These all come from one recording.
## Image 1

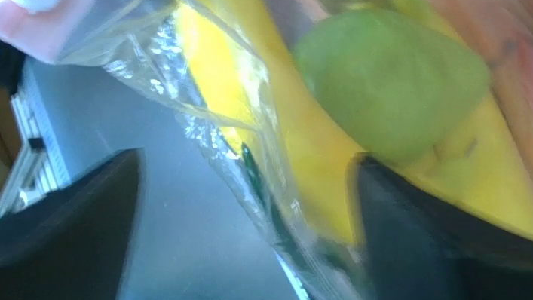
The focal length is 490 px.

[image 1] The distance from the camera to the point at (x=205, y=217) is 53.6 centimeters.
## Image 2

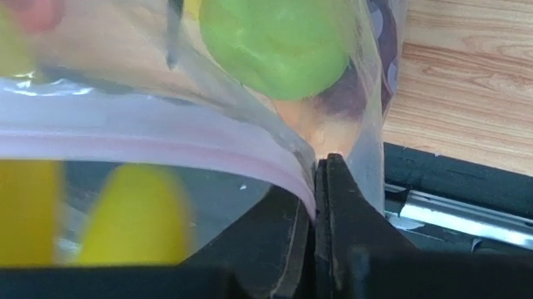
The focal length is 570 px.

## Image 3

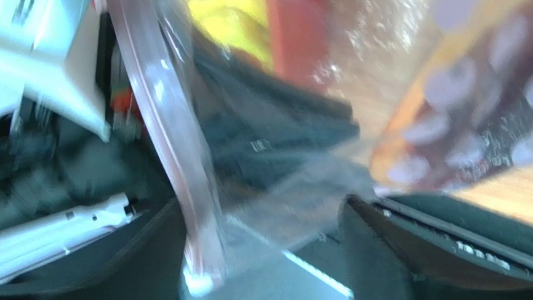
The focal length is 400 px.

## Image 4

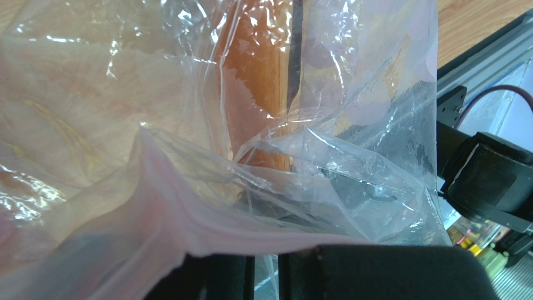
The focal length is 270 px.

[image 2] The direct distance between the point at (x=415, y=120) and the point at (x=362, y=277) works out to 33.0 centimeters.
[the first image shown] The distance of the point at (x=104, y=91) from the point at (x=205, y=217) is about 25.8 centimeters.
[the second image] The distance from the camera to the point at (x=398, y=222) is 38.3 centimeters.
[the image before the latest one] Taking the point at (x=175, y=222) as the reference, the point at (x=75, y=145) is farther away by 3.6 centimeters.
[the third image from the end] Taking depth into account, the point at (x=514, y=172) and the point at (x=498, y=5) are 11.0 centimeters apart.
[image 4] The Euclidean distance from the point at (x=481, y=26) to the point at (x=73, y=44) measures 43.8 centimeters.
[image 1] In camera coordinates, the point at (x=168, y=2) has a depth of 15.3 centimeters.
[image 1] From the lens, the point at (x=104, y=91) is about 66.7 centimeters away.
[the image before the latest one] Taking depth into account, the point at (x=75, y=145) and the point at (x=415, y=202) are 29.4 centimeters apart.
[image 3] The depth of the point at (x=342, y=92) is 38.2 centimeters.
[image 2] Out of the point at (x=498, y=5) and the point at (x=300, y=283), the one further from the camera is the point at (x=498, y=5).
